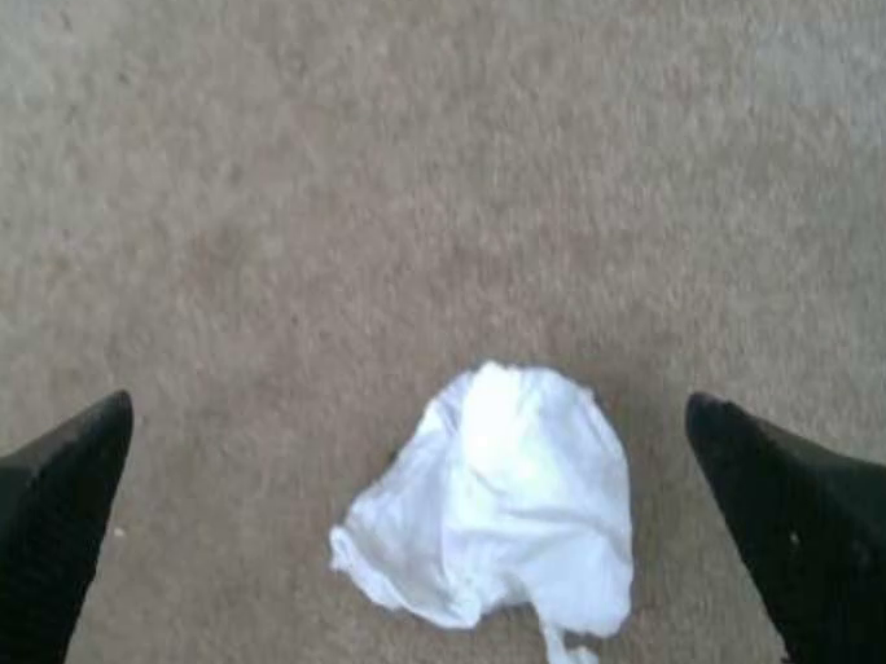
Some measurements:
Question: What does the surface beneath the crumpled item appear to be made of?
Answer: It appears to be made of short-pile carpet.

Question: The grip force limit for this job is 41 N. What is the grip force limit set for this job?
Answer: The grip force limit is 41 N.

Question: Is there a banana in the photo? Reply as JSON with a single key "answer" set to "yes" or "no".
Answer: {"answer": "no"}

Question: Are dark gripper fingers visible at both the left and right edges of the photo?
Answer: Yes, a dark finger is visible at each side.

Question: Estimate the camera's range to the white tissue wad seen at (495, 502).
Answer: 211 mm.

Question: How wide is the white tissue wad seen at (495, 502), for grasping purposes?
Answer: Maybe 84 mm.

